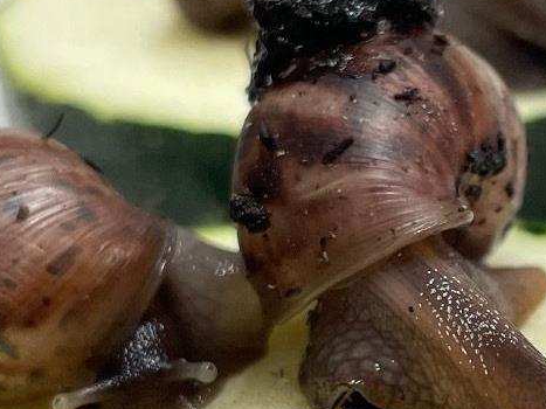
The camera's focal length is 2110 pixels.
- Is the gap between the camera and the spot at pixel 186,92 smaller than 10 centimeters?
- No.
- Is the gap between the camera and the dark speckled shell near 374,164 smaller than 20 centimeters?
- Yes.
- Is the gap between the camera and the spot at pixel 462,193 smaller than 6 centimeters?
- No.
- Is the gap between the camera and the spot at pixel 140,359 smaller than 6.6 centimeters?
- No.
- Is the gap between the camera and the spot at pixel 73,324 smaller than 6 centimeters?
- No.
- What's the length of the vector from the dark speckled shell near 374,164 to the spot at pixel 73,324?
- Roughly 2.0 centimeters in a straight line.
